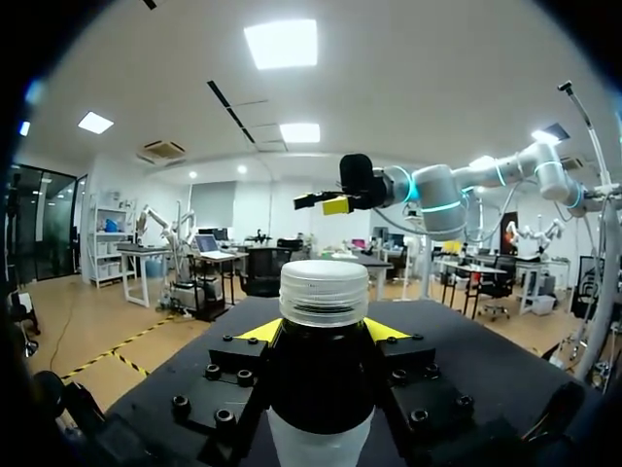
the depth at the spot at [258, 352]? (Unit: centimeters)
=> About 7.1 cm.
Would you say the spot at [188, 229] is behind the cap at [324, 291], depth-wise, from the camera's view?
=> Yes.
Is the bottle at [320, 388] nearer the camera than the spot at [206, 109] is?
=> Yes.
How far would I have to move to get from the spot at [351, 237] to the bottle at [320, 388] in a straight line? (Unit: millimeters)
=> About 4081 mm.
